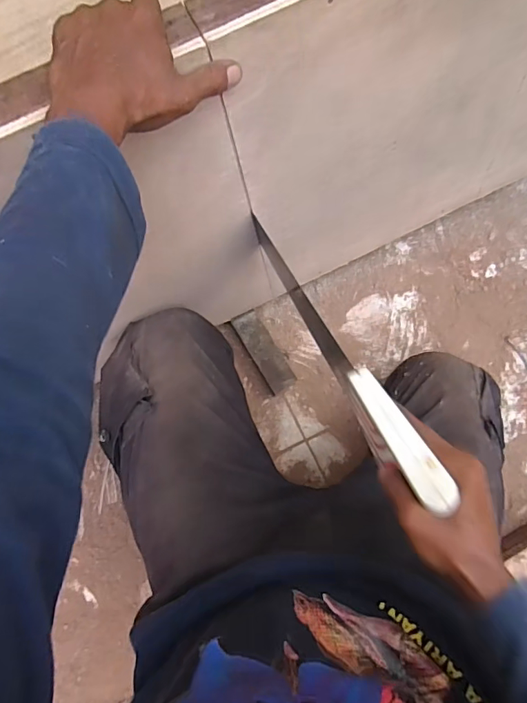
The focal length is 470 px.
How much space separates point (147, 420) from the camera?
20.20 inches

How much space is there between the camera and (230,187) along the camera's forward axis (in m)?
0.49

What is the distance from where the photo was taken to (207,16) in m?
0.36

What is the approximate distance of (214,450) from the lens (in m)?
0.49

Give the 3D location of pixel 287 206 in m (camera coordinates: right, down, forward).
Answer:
(0.027, -0.167, 0.545)

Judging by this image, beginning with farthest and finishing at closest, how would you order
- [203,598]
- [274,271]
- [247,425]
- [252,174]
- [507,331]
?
1. [507,331]
2. [274,271]
3. [247,425]
4. [252,174]
5. [203,598]

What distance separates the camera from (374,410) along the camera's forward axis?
0.38 meters

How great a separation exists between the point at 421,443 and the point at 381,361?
39.1 cm

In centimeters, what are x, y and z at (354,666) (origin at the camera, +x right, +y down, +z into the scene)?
(7.0, 24.1, 36.2)

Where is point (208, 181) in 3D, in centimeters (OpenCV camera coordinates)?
(-5.5, -17.0, 47.3)

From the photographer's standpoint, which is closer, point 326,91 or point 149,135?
point 149,135

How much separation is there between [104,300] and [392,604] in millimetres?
349

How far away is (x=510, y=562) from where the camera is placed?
2.163 feet

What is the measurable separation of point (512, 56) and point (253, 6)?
12.48 inches

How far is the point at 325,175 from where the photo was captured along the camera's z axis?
1.773 ft

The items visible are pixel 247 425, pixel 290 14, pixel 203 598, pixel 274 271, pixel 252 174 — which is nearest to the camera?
pixel 290 14

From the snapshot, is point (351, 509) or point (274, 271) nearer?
point (351, 509)

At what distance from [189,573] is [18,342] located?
0.32m

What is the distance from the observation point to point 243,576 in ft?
1.46

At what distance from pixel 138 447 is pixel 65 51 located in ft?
1.19

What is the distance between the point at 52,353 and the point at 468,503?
0.970ft

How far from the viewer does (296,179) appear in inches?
20.49

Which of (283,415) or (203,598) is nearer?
(203,598)
